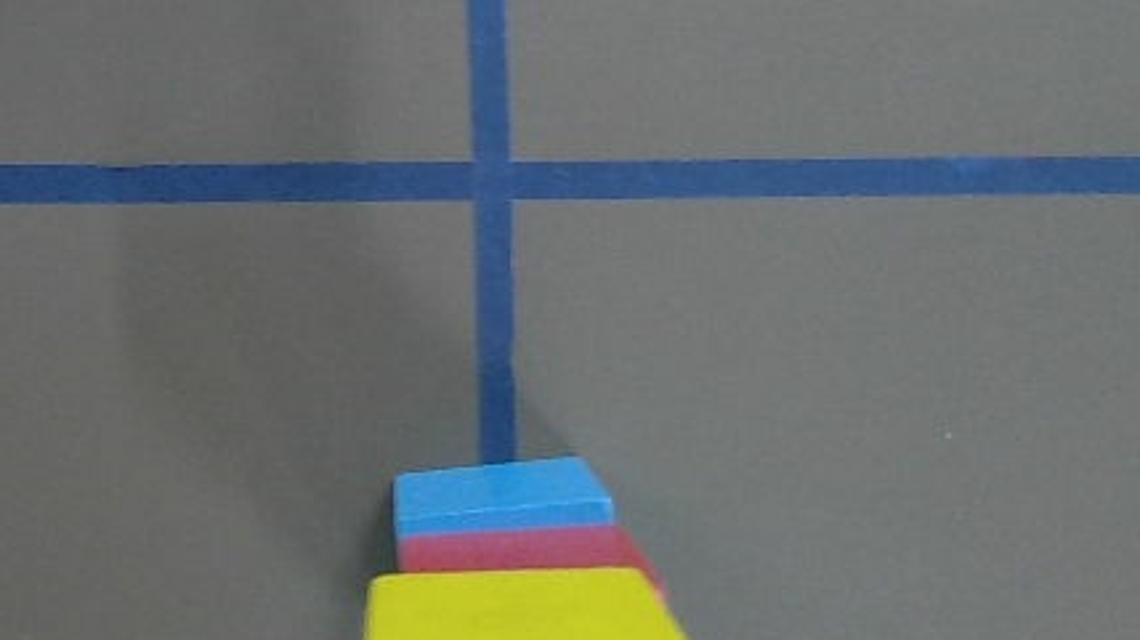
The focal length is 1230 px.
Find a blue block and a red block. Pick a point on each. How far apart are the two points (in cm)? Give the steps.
Blue block: at (506, 495), depth ~ 28.4 cm
Red block: at (596, 543), depth ~ 26.4 cm
Gap across the image ~ 2.0 cm
Depth gap = 28.4 - 26.4 = 2.0 cm
Straight-line distance = sqrt(gap across the image**2 + depth gap**2) = sqrt(2.0**2 + 2.0**2) = 2.8 cm
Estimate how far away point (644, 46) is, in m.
0.316
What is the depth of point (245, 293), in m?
0.315
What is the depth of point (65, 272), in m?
0.313
